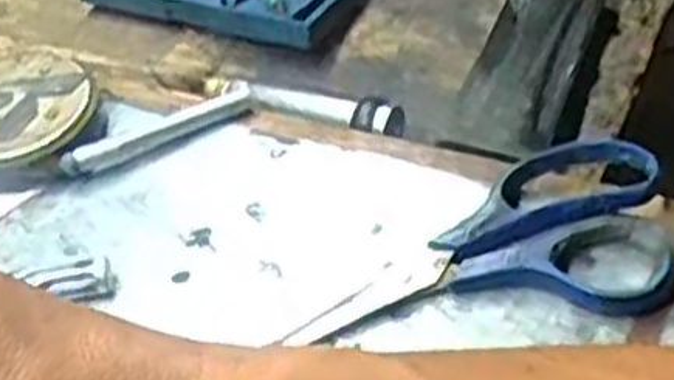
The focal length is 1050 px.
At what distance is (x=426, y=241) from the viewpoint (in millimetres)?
419

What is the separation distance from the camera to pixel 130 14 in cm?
59.9

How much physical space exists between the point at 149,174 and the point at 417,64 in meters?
0.163

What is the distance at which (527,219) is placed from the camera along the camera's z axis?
1.343 ft

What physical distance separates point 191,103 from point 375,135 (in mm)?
97

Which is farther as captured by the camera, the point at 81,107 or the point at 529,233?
the point at 81,107

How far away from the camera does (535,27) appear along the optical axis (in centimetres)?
54.5

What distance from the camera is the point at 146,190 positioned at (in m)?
0.471

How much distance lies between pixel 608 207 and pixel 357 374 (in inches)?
7.35

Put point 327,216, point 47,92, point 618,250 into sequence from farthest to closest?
point 47,92 → point 327,216 → point 618,250

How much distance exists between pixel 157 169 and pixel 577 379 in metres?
0.256

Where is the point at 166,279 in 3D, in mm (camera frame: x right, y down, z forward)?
(-71, 37, 433)

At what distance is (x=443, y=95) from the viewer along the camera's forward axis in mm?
530

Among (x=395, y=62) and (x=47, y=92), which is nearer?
(x=47, y=92)

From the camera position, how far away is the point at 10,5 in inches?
24.89

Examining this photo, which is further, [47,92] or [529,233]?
[47,92]

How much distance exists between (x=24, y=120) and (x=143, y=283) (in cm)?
10.7

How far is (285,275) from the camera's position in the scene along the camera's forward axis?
16.77 inches

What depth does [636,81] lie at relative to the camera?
0.537 metres

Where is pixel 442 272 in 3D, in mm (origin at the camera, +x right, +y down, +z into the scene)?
(41, 32, 406)

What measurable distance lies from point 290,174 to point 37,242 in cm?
11.5

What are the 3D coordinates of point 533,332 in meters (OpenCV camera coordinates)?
(0.073, 0.053, 0.388)

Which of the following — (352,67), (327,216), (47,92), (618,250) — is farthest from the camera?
(352,67)
